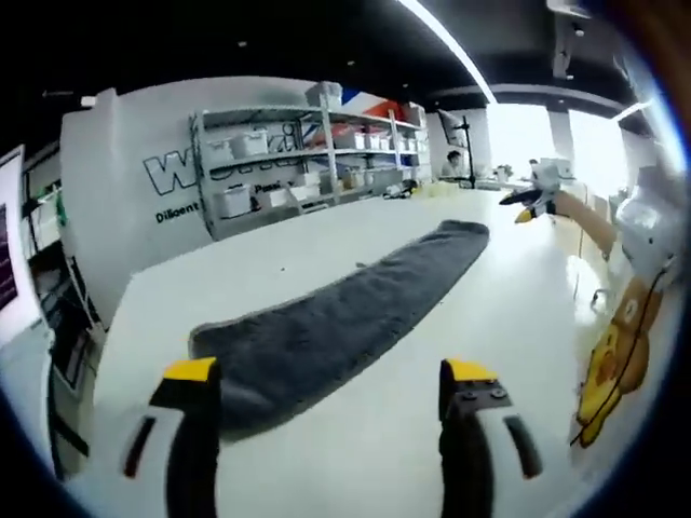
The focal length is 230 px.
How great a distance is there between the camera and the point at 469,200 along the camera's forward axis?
46.82 inches

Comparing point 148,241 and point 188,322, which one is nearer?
point 188,322

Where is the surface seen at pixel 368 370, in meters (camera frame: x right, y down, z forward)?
(0.032, 0.127, 0.232)

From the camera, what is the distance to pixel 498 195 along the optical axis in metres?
1.303

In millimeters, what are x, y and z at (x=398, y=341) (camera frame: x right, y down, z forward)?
(74, 106, 268)

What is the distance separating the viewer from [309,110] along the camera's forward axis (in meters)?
2.387

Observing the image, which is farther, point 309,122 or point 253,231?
point 309,122

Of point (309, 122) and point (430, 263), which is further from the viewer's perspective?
point (309, 122)

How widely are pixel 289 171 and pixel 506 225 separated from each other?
105.39 inches

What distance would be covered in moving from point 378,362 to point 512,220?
834mm

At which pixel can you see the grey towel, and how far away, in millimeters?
[335, 318], 305 millimeters

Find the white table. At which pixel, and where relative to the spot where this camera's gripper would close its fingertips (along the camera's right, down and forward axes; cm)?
(507,324), offset (24.0, 4.4, 12.2)

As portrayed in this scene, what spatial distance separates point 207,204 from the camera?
2096 mm

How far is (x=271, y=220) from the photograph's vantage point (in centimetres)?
238.8

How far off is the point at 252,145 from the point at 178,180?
2.997 ft

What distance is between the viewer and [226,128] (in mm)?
2168

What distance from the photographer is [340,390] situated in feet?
0.693

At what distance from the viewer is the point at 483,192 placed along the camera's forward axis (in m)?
1.474

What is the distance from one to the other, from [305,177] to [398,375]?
279.2 centimetres
